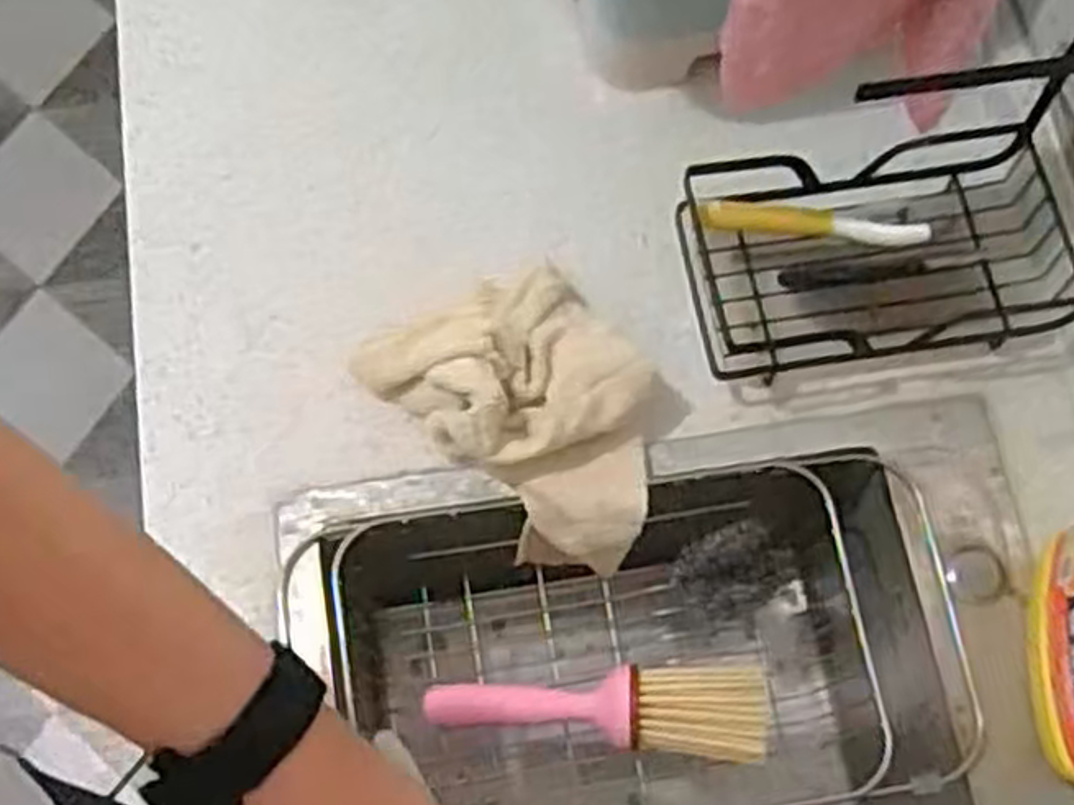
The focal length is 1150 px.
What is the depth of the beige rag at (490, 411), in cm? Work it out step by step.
Endpoints: (390, 330), (612, 573)
Physical size ≈ 20.4 cm
Size in the image = √((612 − 390)² + (573 − 330)²) = 329 px
Depth = focal length × physical size ÷ size in the image = 1150 × 20.4 ÷ 329 = 71.3 cm
